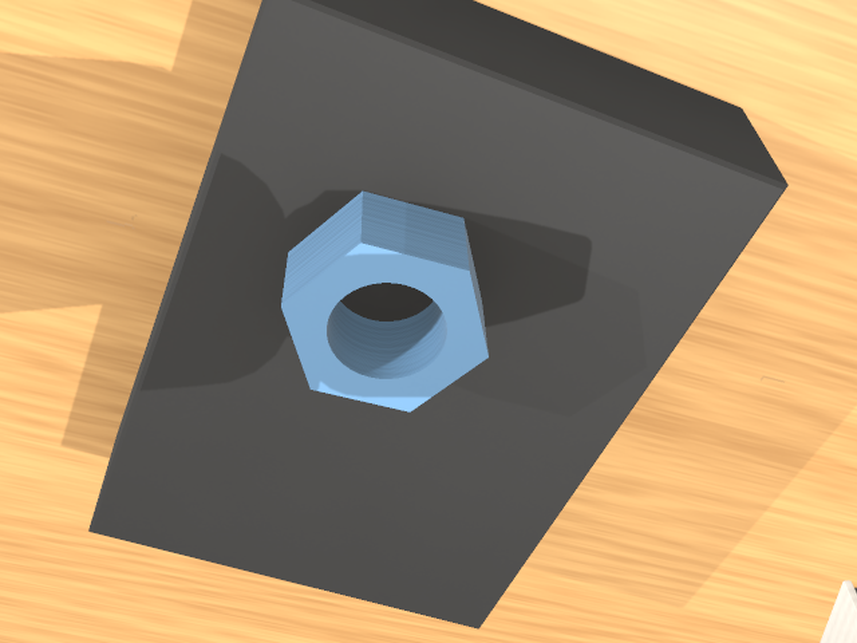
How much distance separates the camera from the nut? About 198 millimetres.
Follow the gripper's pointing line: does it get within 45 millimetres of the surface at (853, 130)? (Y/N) N.
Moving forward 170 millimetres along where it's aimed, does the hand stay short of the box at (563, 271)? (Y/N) N.
